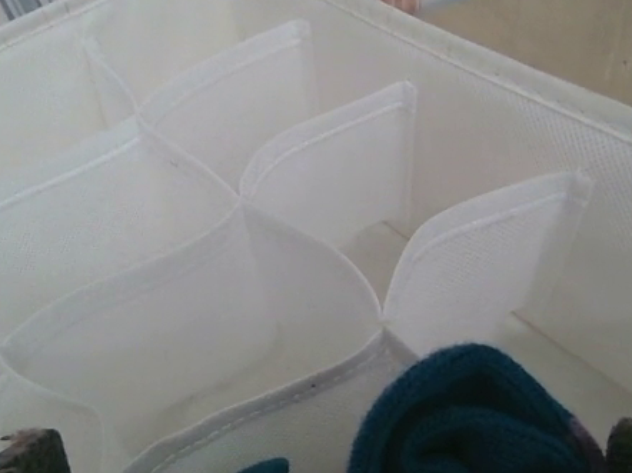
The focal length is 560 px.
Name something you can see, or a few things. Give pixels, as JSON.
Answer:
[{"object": "white fabric organizer", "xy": [305, 179]}]

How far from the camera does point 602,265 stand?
175 mm

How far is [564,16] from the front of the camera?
15.87 inches

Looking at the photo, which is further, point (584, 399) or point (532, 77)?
point (584, 399)

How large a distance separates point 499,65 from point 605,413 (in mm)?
128

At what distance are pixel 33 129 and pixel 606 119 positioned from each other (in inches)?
9.09

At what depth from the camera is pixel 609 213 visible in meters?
0.163

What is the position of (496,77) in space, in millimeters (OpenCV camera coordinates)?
(57, -50, 175)

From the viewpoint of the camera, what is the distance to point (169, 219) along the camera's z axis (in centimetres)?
22.8

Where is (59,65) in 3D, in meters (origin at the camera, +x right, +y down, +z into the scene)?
(-0.116, -0.077, 0.255)

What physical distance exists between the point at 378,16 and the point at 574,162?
0.091m

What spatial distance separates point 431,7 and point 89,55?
1.027 feet

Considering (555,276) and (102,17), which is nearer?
(555,276)

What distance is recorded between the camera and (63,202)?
207 mm

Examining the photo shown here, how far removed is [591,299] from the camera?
7.40 inches

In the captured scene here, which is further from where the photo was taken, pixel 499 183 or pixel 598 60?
pixel 598 60

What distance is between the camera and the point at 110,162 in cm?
21.3

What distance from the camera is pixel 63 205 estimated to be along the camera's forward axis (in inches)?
8.17
